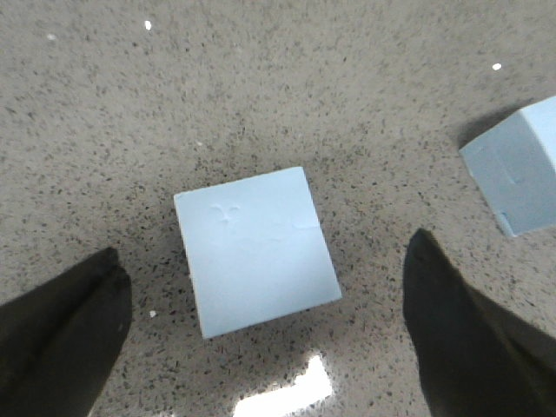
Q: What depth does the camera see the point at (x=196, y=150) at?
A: Approx. 25.0 cm
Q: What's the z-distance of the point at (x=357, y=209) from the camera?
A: Approx. 25.3 cm
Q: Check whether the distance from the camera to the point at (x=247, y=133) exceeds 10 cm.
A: Yep
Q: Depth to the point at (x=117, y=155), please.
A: Approx. 24.3 cm
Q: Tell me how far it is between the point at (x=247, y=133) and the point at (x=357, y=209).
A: Approx. 8.0 cm
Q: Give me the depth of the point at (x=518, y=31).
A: Approx. 31.0 cm
